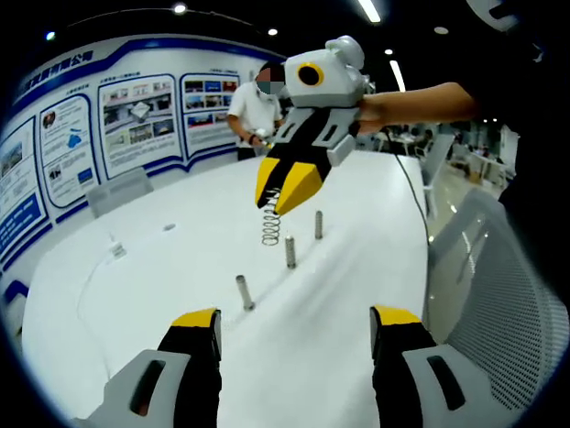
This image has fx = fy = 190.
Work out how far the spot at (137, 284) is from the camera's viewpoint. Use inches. About 10.9 in.
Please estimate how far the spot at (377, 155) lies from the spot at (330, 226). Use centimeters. ~121.6 cm
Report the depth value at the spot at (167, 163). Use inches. That's 74.4 in.
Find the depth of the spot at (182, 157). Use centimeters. 203.9 cm from the camera.
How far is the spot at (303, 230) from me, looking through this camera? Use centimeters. That's 42.5 cm.
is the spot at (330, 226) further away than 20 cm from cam Yes
